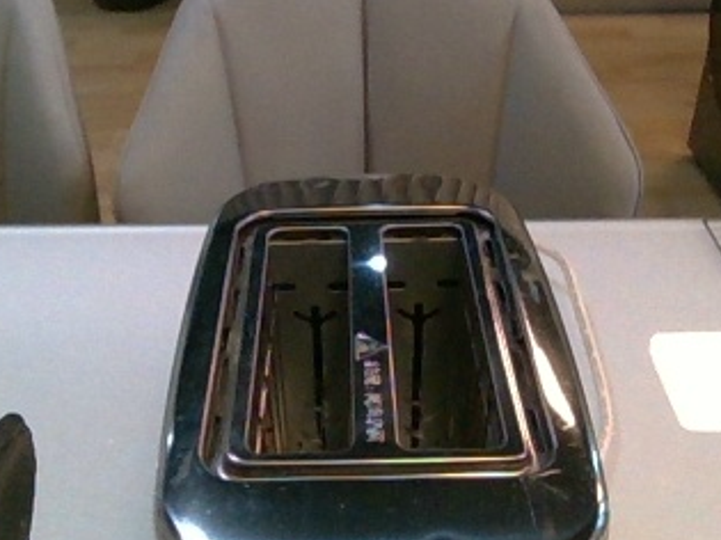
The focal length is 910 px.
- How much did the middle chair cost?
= Can't tell from the photo.
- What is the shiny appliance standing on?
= It is standing on a white tabletop.
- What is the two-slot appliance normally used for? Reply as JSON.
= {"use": "toasting slices of bread"}
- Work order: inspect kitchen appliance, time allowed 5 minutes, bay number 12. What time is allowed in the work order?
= The work order allows 5 minutes.
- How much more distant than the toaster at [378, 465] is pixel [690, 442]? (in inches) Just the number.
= 11.1
